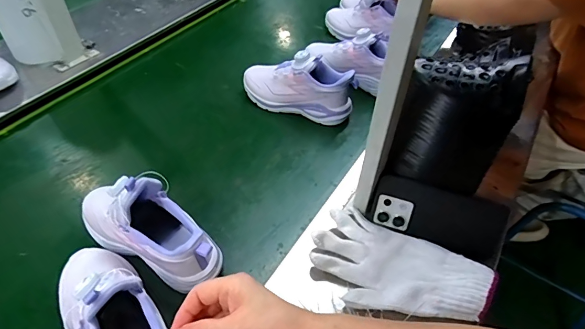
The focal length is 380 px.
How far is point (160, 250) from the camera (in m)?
0.432
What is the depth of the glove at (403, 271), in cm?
46.7
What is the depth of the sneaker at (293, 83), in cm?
71.6
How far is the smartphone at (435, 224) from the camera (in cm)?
50.9
